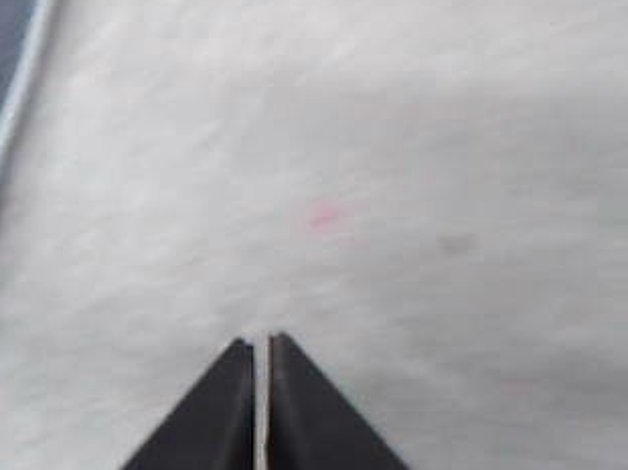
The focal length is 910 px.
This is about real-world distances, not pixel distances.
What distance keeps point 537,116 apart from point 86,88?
5.54 inches

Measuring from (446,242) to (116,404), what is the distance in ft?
0.331

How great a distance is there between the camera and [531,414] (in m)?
0.238

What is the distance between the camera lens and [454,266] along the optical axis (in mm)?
253

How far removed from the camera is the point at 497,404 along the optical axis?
0.787 feet

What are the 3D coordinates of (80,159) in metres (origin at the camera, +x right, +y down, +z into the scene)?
(-0.073, -0.024, 0.282)

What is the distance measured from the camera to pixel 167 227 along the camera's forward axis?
27.0 cm

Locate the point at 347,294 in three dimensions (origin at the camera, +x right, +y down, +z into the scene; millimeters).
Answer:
(9, 16, 255)

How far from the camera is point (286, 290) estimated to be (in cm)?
25.8

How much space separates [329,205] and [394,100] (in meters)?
0.038

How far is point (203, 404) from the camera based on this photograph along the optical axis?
0.105m

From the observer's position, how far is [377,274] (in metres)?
0.256

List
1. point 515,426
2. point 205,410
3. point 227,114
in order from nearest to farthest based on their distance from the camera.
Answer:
point 205,410 < point 515,426 < point 227,114

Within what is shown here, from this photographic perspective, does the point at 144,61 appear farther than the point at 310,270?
Yes

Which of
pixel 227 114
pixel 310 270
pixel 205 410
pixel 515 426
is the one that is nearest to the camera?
pixel 205 410

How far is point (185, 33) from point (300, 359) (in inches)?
7.66

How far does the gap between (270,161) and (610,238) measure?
0.097 metres

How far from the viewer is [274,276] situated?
0.260m

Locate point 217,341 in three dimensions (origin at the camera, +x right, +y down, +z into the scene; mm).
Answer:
(-27, 29, 256)

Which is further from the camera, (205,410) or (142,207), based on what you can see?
(142,207)

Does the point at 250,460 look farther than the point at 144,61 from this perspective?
No

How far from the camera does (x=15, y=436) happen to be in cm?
25.5
